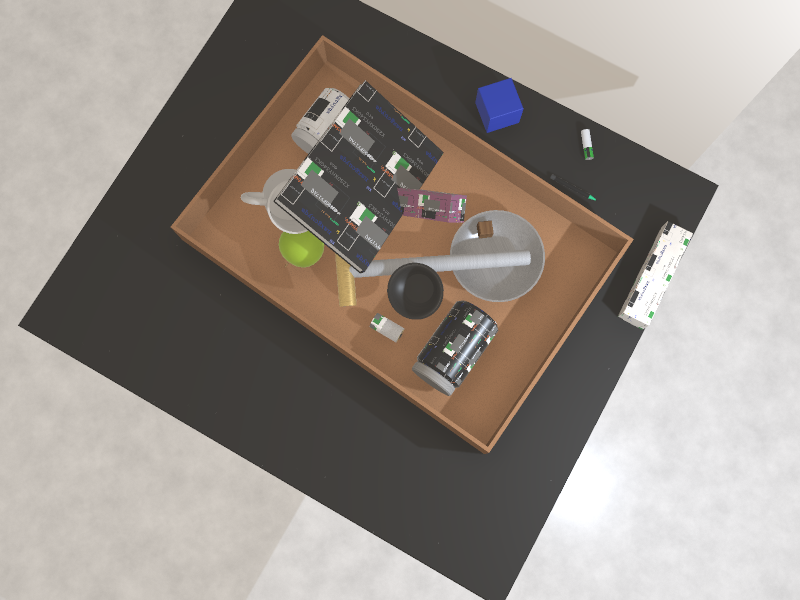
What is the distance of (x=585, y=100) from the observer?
6.467 ft

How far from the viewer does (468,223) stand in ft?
4.523

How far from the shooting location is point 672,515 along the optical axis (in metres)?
1.921

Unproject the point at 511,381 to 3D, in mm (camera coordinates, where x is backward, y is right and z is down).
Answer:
(-1358, 177, 129)

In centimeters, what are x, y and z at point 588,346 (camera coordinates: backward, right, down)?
(-137.2, 30.2, 7.4)

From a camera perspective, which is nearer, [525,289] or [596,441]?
[525,289]

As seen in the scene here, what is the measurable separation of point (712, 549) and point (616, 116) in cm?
99.7

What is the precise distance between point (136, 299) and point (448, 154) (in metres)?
0.566

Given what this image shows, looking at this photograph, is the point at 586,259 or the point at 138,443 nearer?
the point at 586,259

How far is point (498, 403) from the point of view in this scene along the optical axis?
4.433 ft

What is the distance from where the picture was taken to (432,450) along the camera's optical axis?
1.340 metres

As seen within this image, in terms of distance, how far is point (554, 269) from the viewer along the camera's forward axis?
4.577 ft

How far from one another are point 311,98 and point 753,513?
4.375 ft

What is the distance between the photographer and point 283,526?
1.919m

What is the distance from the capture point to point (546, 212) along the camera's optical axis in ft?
4.642

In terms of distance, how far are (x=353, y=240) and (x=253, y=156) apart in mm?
280

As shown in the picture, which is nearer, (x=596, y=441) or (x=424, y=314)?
(x=424, y=314)
